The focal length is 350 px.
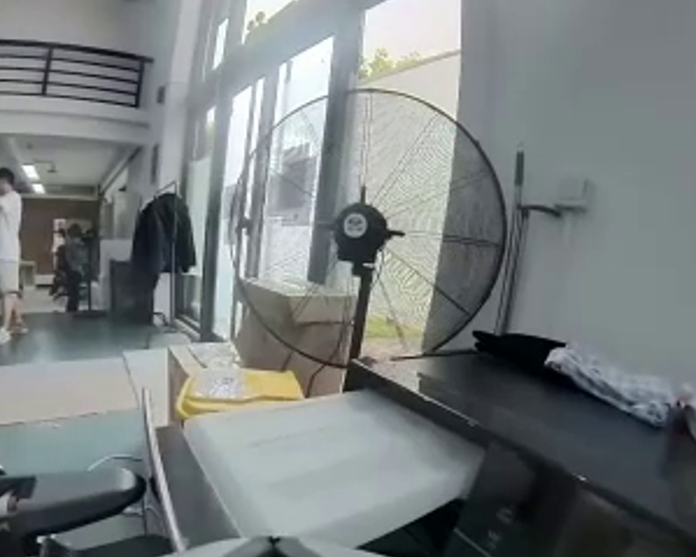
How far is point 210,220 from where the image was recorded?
351.6cm

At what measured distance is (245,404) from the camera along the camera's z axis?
0.909m

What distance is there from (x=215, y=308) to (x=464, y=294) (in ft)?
9.661

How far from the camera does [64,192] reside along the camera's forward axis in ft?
16.382

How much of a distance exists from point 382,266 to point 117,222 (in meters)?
5.373

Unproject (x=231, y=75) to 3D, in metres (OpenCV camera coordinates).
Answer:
(-1.071, -2.087, 3.339)

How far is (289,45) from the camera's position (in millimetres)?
2576

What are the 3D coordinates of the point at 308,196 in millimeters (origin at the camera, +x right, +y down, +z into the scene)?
(-243, -527, 2296)

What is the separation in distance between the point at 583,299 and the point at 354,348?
66.4 centimetres

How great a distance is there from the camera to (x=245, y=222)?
2.744 m

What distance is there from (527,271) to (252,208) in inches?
86.90

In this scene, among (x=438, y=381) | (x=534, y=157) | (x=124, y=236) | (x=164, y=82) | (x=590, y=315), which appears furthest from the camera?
(x=124, y=236)

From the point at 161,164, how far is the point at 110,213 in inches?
72.64

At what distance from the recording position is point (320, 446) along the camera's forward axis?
10.95 inches

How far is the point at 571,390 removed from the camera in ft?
1.437

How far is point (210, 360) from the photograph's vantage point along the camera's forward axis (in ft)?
4.894

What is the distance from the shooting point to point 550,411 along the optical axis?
0.341 meters

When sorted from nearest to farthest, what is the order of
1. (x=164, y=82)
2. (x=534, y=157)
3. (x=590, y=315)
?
1. (x=590, y=315)
2. (x=534, y=157)
3. (x=164, y=82)

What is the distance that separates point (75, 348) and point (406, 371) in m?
3.623

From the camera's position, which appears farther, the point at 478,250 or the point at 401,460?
the point at 478,250

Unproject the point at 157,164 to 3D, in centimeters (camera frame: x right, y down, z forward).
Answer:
(-243.9, -162.4, 429.6)

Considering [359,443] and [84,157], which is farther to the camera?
[84,157]

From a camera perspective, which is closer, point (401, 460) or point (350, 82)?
point (401, 460)
